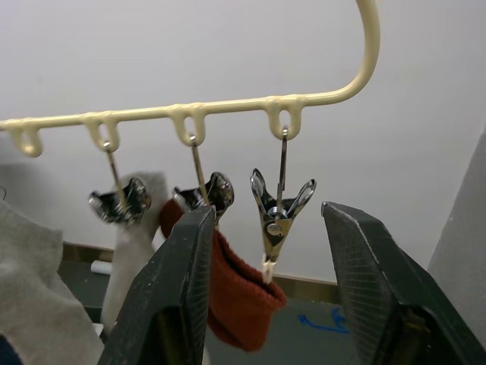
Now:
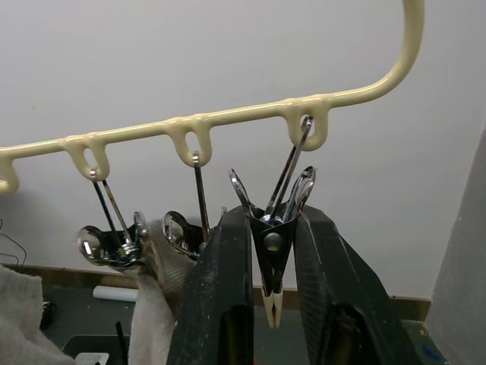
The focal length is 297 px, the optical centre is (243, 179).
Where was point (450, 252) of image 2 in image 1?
[439, 250]
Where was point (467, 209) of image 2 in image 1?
[459, 210]
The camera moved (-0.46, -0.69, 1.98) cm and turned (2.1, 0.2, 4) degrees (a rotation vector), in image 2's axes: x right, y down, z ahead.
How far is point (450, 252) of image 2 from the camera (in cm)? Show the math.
Same point in image 1: (439, 250)
Lens distortion: small
With the camera's turn undone = (439, 250) rotated by (-2.1, -0.2, -4) degrees = (444, 247)
Disparity in x = 444 − 450 = -6 px, too small to triangulate
Depth ≈ 81.8 cm
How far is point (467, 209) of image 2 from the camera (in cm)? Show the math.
Same point in image 1: (459, 210)
Lens distortion: small
With the camera's turn undone = (459, 210) rotated by (-2.1, -0.2, -4) degrees = (460, 206)
Disparity in x = 460 − 467 = -7 px, too small to triangulate
Depth ≈ 74.7 cm
